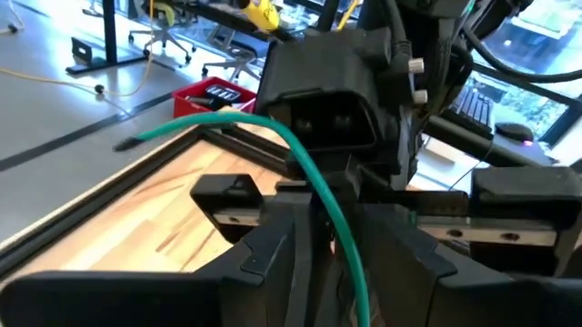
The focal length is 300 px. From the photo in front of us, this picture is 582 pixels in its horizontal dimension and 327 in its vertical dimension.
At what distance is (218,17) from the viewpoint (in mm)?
1798

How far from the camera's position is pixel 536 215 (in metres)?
0.117

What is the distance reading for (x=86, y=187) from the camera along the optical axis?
147.6 centimetres

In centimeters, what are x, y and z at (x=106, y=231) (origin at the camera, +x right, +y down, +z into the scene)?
(-24.5, 8.5, 38.2)

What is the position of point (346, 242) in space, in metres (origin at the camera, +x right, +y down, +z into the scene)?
(0.021, 0.031, 0.118)

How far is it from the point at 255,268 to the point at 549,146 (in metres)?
4.038

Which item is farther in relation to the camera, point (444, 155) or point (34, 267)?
point (444, 155)

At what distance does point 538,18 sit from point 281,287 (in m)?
3.952

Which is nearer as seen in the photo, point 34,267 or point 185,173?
point 34,267

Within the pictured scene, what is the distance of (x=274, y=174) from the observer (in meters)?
0.592

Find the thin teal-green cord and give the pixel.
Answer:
[332,214]

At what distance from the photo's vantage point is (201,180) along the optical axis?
178mm

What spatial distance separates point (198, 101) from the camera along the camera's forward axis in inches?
86.49

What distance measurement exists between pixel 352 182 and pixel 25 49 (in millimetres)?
3365

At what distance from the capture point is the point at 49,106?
192.5cm

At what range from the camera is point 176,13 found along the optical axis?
124.17 inches

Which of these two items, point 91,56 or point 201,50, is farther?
point 201,50

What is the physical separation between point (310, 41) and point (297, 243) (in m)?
0.088
